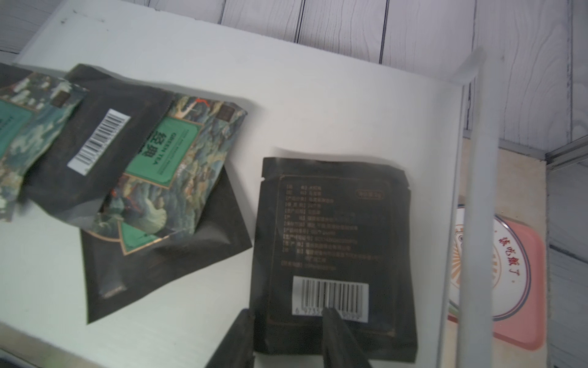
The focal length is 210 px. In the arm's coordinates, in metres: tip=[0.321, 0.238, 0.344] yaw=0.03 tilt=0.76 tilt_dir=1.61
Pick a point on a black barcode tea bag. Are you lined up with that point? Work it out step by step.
Black barcode tea bag: at (331, 248)
Spot straight below the gripper: (291, 313)
Error right in the image: about 0.019 m
Error up in the image: about 0.026 m
Image right, in the arm's axes = (cos(yaw), sin(yaw)) = (cos(0.03), sin(0.03)) = (1.000, 0.030)
Image up, in the arm's axes = (-sin(yaw), cos(yaw)) = (-0.030, 1.000)
Move = error right * image right + error up * image up = 0.019 * (1.000, 0.030) + 0.026 * (-0.030, 1.000) = (0.018, 0.027) m
New position = tip + move = (0.321, 0.238) + (0.018, 0.027) = (0.339, 0.265) m
Length of the move = sqrt(0.018^2 + 0.027^2) = 0.032 m
Lined up (within 0.02 m)? 0.032 >= 0.02, so no
